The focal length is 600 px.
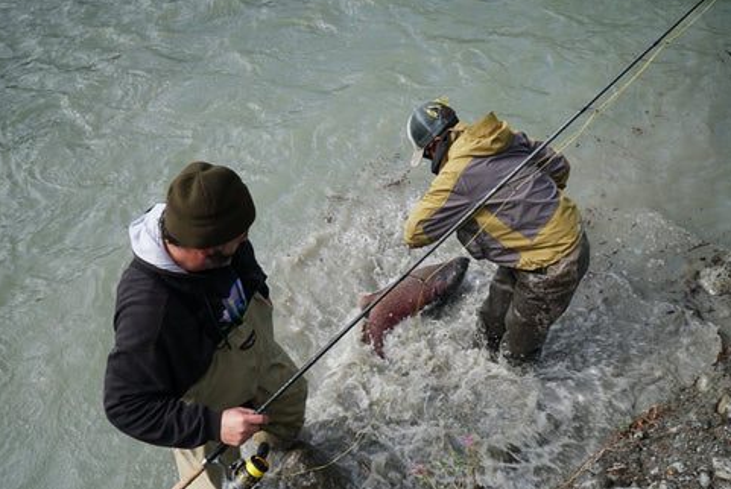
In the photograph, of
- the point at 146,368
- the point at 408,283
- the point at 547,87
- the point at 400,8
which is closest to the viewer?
the point at 146,368

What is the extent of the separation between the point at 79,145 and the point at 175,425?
6.33 m

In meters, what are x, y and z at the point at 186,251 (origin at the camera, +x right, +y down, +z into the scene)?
(-0.86, 0.04, 2.87)

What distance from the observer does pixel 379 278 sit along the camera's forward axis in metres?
6.36

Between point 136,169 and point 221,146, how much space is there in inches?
44.5

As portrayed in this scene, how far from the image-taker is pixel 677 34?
9.55 metres

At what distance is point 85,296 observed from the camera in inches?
246

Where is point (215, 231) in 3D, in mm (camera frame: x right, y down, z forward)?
(-702, -54, 2803)

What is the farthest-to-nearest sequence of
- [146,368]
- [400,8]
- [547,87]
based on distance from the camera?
1. [400,8]
2. [547,87]
3. [146,368]

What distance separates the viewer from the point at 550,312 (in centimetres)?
462

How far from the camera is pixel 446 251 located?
21.9 ft

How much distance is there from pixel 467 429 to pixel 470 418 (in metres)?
0.11

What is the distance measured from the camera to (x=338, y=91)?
9.00 m

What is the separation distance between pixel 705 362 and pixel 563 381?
113cm

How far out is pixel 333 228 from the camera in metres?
6.94

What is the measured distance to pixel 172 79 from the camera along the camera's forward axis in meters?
9.32

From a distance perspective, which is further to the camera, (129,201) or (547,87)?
(547,87)

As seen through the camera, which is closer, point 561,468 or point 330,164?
point 561,468

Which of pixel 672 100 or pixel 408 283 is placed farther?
pixel 672 100

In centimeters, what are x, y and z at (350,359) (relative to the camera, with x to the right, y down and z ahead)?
(-15, 108, 554)

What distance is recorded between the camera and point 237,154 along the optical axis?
803cm

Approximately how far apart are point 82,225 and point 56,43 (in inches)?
185

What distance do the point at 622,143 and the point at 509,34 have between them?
3.03 metres
